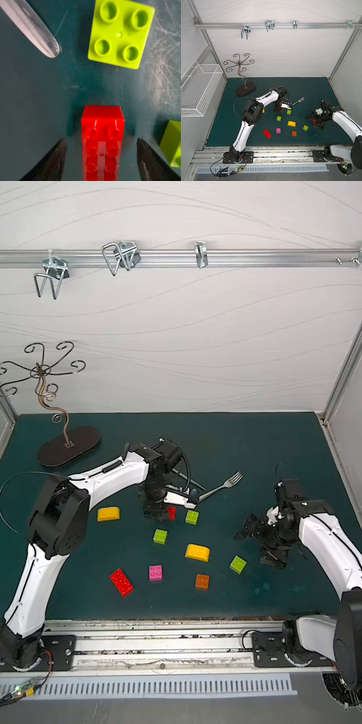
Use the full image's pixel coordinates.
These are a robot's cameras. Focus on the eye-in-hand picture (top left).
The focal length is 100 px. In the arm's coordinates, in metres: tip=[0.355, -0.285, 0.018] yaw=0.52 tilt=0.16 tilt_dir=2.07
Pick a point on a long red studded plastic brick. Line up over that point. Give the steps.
Long red studded plastic brick: pixel (102, 145)
Going straight down, the gripper lands at: (103, 144)
Offset right in the picture ≈ 0.000 m
Offset up in the picture ≈ 0.014 m
Picture right, in the arm's axes = (cos(yaw), sin(yaw)) = (cos(0.52), sin(0.52)) = (0.868, 0.497)
Picture up, in the arm's axes = (-sin(yaw), cos(yaw)) = (-0.497, 0.868)
Move = offset right × picture right + offset up × picture up = 0.000 × (0.868, 0.497) + 0.014 × (-0.497, 0.868) = (-0.007, 0.012) m
Goal = tip + move = (0.355, -0.285) + (-0.007, 0.012) = (0.348, -0.273) m
Distance to move = √((-0.007)² + 0.012²) = 0.014 m
Lined up before moving (within 0.02 m)? 0.014 < 0.02, so yes
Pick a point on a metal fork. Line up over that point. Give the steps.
Metal fork: pixel (28, 26)
Going straight down, the gripper lands at: (103, 144)
Offset right in the picture ≈ -0.052 m
Offset up in the picture ≈ 0.093 m
Picture right, in the arm's axes = (cos(yaw), sin(yaw)) = (cos(0.52), sin(0.52)) = (0.868, 0.497)
Picture up, in the arm's axes = (-sin(yaw), cos(yaw)) = (-0.497, 0.868)
Move = offset right × picture right + offset up × picture up = -0.052 × (0.868, 0.497) + 0.093 × (-0.497, 0.868) = (-0.091, 0.055) m
Goal = tip + move = (0.355, -0.285) + (-0.091, 0.055) = (0.264, -0.230) m
Distance to move = √((-0.091)² + 0.055²) = 0.106 m
Lined up before moving (within 0.02 m)? 0.106 ≥ 0.02, so no
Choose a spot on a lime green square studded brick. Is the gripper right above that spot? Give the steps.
Lime green square studded brick: pixel (121, 33)
Going straight down, the gripper lands at: (103, 144)
Offset right in the picture ≈ 0.012 m
Offset up in the picture ≈ 0.087 m
Picture right, in the arm's axes = (cos(yaw), sin(yaw)) = (cos(0.52), sin(0.52)) = (0.868, 0.497)
Picture up, in the arm's axes = (-sin(yaw), cos(yaw)) = (-0.497, 0.868)
Move = offset right × picture right + offset up × picture up = 0.012 × (0.868, 0.497) + 0.087 × (-0.497, 0.868) = (-0.033, 0.081) m
Goal = tip + move = (0.355, -0.285) + (-0.033, 0.081) = (0.322, -0.204) m
Distance to move = √((-0.033)² + 0.081²) = 0.087 m
Lined up (within 0.02 m)? 0.087 ≥ 0.02, so no
